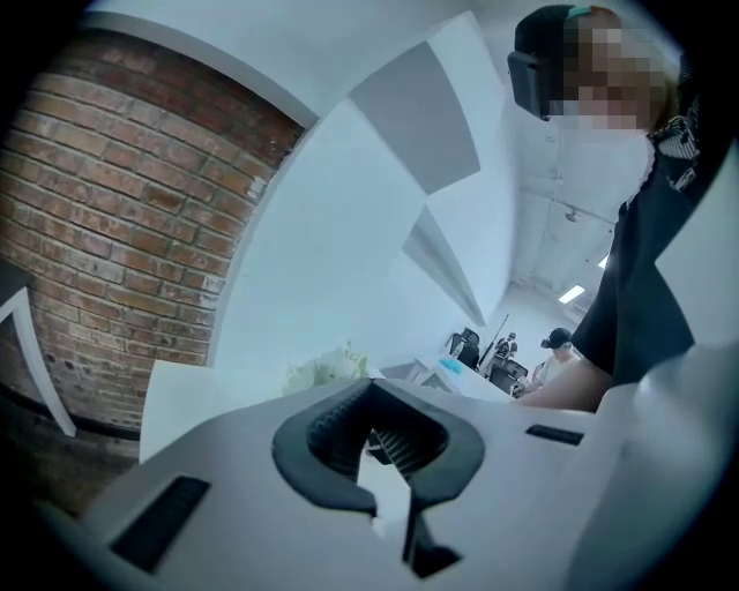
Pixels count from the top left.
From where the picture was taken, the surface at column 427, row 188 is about 52 centimetres away.
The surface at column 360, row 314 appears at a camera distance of 60 centimetres.
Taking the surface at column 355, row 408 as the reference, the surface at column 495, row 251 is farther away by 156 centimetres.
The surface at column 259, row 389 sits 43 centimetres from the camera.
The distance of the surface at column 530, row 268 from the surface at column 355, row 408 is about 490 centimetres.
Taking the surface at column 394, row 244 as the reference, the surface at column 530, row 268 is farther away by 261 centimetres.
